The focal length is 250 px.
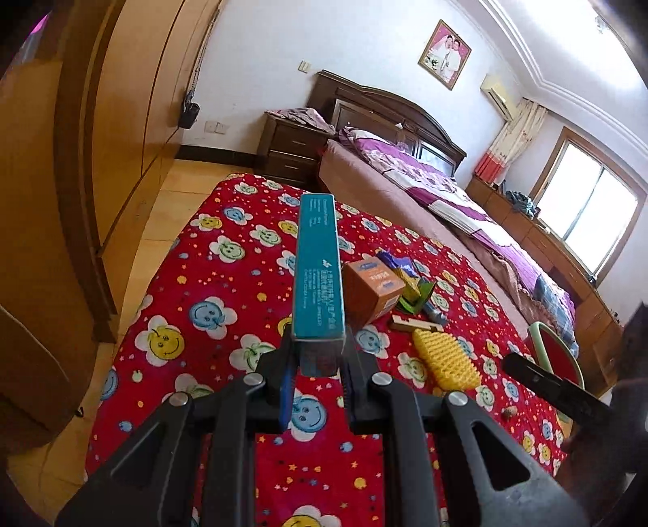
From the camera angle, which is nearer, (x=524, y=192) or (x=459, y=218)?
(x=459, y=218)

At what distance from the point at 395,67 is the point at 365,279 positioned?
2.370 m

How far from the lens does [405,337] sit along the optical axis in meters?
0.245

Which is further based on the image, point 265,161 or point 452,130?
point 452,130

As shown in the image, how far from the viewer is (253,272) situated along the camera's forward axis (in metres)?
0.236

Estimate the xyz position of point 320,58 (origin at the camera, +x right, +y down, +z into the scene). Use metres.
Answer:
(-0.006, -1.624, 1.425)

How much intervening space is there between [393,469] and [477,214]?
2.165m

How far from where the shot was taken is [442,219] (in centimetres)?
114.3

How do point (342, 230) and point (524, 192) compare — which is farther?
point (524, 192)

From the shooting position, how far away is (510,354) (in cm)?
14.8

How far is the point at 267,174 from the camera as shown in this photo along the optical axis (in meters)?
1.663

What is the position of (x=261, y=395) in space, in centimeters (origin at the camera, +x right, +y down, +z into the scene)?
(-1.9, 4.1, 7.1)

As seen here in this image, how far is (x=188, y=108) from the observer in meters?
1.080

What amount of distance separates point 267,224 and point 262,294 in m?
0.122

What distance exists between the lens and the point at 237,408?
0.197 feet

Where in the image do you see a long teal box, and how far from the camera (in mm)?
(318, 267), 105 mm

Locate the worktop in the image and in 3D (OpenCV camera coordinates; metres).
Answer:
(227, 308), at (-0.077, 0.033, 0.193)

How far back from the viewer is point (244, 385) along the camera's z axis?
0.070m

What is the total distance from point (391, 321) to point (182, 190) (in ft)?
4.901
